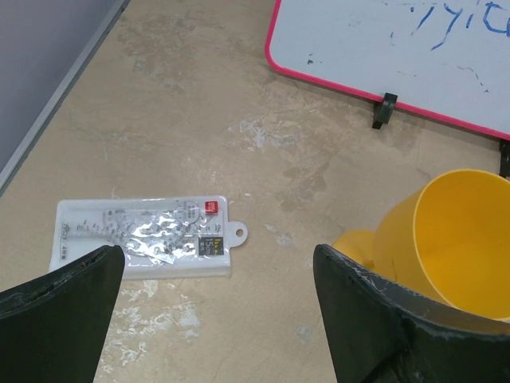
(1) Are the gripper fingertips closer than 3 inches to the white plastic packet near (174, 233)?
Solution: no
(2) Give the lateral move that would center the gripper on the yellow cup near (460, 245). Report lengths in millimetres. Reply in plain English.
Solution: The off-center distance of the yellow cup near (460, 245) from the gripper centerline is 174 millimetres to the right.
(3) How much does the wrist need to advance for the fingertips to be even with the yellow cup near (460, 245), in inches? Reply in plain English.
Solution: Looking down the gripper's axis, the fingertips are behind the yellow cup near (460, 245) by 2.3 inches.
